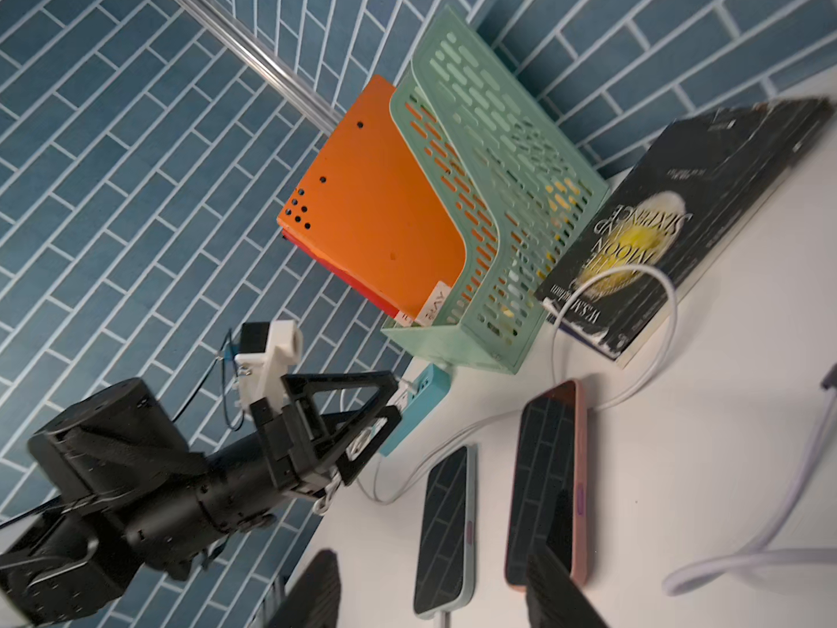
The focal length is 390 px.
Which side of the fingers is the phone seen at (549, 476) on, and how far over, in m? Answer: 0.094 m to the right
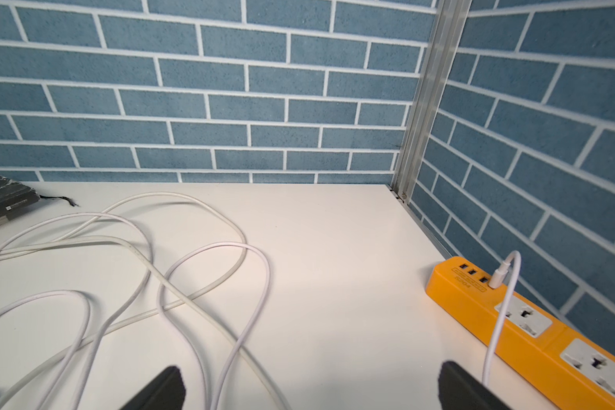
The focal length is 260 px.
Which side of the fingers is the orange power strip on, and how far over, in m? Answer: 0.206 m to the right
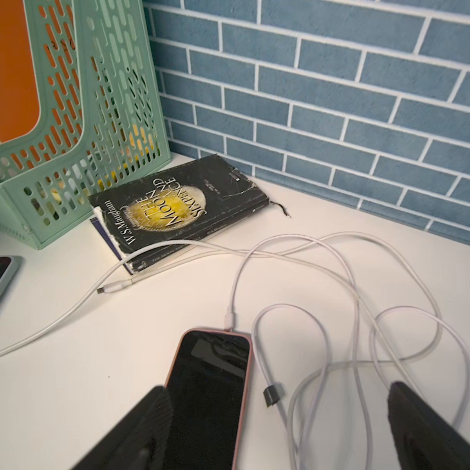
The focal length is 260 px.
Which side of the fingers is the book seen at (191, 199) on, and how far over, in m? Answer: 0.126 m to the left
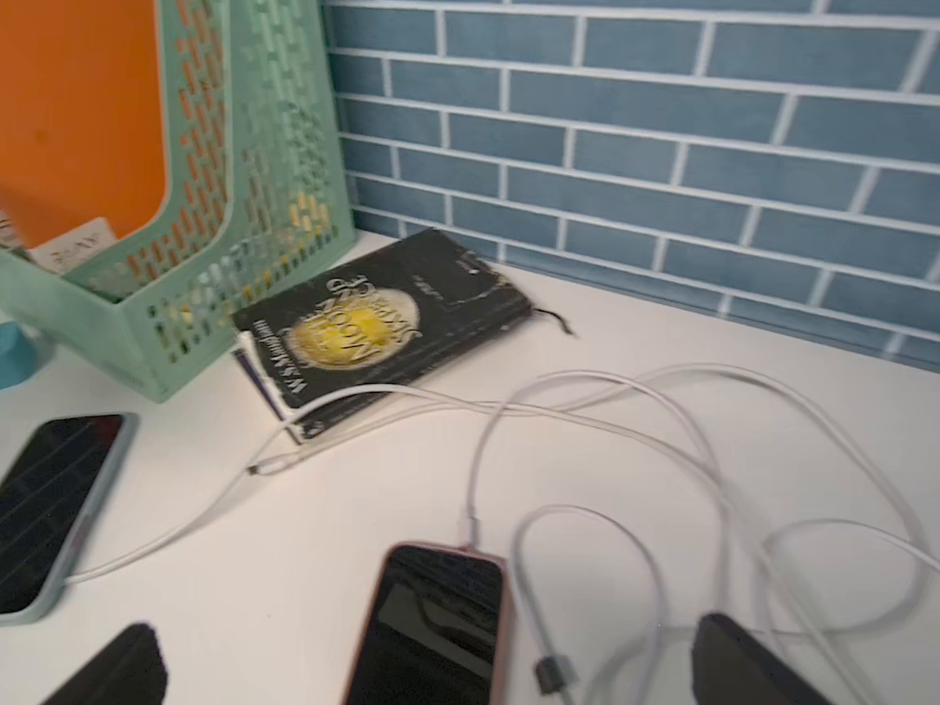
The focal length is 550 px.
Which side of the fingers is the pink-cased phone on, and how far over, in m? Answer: 0.050 m to the right
